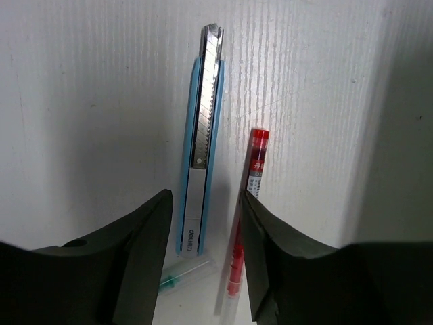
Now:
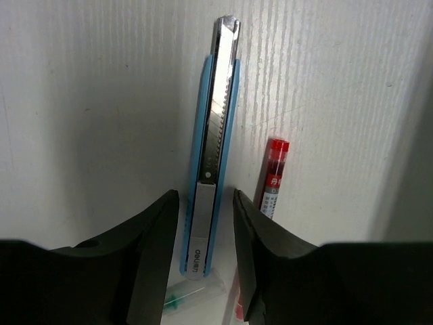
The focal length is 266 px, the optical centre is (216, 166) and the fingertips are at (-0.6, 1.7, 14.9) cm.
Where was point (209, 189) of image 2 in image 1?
[200, 173]
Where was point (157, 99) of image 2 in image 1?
[153, 96]
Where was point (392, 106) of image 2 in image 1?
[357, 99]
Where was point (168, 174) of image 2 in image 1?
[163, 161]
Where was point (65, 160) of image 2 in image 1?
[71, 152]
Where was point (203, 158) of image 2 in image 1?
[195, 146]
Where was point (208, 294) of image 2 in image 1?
[202, 272]
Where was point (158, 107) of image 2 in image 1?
[155, 103]
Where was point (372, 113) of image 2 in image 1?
[340, 105]
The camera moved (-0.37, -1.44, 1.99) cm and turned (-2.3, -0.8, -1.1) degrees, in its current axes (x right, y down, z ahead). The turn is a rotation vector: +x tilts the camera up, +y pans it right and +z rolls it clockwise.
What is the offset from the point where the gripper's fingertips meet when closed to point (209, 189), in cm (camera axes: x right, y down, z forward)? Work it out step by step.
Match in image 1: (200, 173)
Lens distortion: small
Corrected for the turn = (200, 173) rotated by (2.3, 0.8, 1.1) degrees = (204, 162)
Shift in y = 162 - 189 = -27 px
Pixels from centre = 162 - 166 = -4 px
Depth = (focal length × move down - pixels from centre × move ahead) / shift = (266 × (-1.44) - (-4) × 1.99) / (-27) = (-383.04 - (-7.96)) / (-27) = -375.08 / (-27) = 13.9 cm
Right of the camera = (x - centre x) × depth / focal length = (209 - 216) × 13.9 / 266 = -0.4 cm
Down from the camera = (y - centre y) × depth / focal length = (189 - 166) × 13.9 / 266 = 1.2 cm
Offset = (right, down, depth) - fingertips = (-0.4, 1.2, 13.9) - (-0.6, 1.7, 14.9) = (0.2, -0.5, -1.0) cm
Between the fingers? maybe
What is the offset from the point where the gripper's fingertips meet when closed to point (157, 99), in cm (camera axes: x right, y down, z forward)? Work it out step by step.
Match in image 1: (153, 96)
Lens distortion: small, but the point shifts too little to triangulate reliably
Depth ≈ 13.4 cm
Right of the camera = (x - centre x) × depth / focal length = (157 - 216) × 13.4 / 266 = -3.0 cm
Down from the camera = (y - centre y) × depth / focal length = (99 - 166) × 13.4 / 266 = -3.4 cm
Offset = (right, down, depth) - fingertips = (-3.0, -3.4, 13.4) - (-0.6, 1.7, 14.9) = (-2.4, -5.1, -1.5) cm
Between the fingers? no
